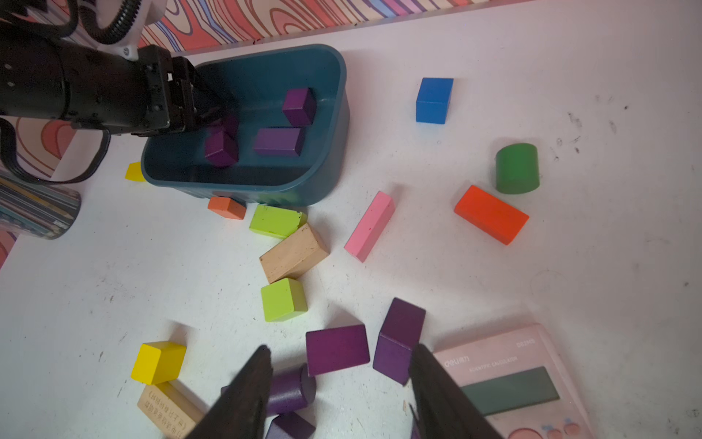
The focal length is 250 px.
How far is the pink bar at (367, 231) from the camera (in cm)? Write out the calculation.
True span ≈ 6.1 cm
Opposite edges: (353, 256), (389, 196)
Apparent span = √((389 - 353)² + (256 - 196)²) = 70 px
Depth = focal length · true span / apparent span = 250 · 6.1 / 70 = 21.8 cm
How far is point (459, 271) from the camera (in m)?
0.217
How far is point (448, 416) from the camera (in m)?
0.065
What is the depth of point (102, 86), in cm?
20.2
